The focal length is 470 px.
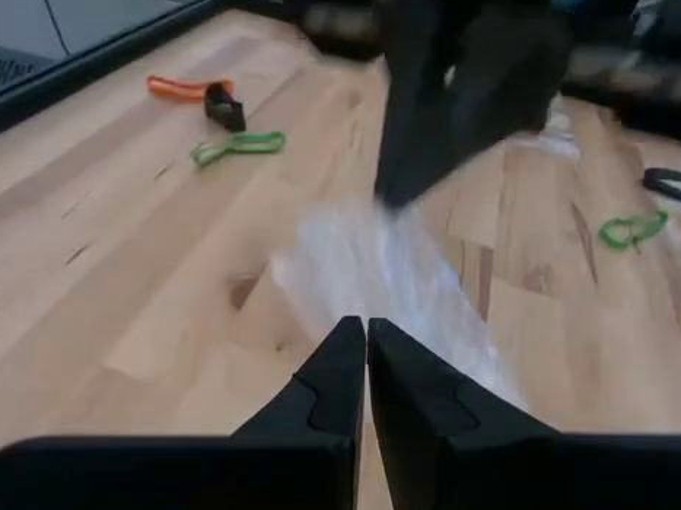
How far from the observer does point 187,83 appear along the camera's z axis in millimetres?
435

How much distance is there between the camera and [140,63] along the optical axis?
1.478ft

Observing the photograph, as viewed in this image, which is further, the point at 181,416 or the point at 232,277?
the point at 232,277

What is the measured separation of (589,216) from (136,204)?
1.109 feet

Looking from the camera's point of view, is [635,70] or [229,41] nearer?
[635,70]

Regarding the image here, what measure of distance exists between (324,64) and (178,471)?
53.0 centimetres

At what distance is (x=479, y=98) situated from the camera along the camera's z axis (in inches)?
6.77

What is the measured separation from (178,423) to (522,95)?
0.640 ft

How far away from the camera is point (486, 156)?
424 mm

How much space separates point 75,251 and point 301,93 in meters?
0.271

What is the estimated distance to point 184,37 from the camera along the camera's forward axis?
51.3 cm

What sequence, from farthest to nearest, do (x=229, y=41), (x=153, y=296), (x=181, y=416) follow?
1. (x=229, y=41)
2. (x=153, y=296)
3. (x=181, y=416)

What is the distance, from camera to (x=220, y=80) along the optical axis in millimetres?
438

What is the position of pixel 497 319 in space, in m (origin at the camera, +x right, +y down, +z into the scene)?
(0.092, 0.038, 0.282)

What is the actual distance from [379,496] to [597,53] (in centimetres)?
19.1

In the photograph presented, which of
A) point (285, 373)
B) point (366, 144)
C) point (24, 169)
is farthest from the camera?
point (366, 144)

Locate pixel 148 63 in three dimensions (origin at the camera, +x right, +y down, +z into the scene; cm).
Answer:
(-18.8, -18.7, 45.3)

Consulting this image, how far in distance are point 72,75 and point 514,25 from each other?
0.371 m

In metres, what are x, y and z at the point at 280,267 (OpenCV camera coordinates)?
(-0.036, 0.007, 0.283)

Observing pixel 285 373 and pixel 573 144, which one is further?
pixel 573 144

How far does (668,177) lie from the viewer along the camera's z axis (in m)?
0.425

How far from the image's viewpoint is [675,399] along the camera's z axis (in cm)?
26.1

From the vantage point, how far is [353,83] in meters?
0.491
